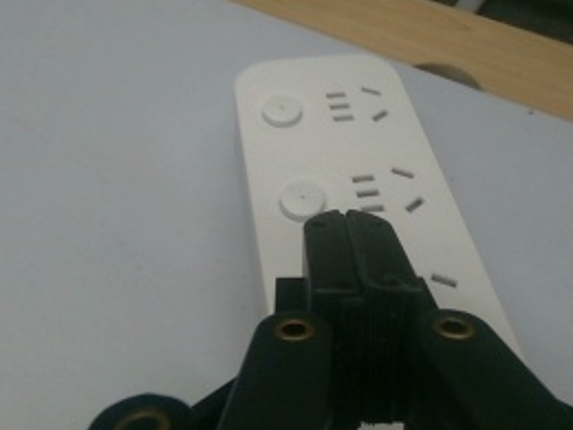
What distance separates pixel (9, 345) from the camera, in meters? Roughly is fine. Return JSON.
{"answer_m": 0.16}
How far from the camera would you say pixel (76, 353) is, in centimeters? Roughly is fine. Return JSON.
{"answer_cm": 16}
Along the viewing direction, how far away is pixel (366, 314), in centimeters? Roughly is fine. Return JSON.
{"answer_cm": 7}
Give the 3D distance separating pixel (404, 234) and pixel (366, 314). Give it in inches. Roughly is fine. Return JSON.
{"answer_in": 3}
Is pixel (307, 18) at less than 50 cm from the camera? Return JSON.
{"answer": true}
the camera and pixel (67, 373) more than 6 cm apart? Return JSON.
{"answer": true}
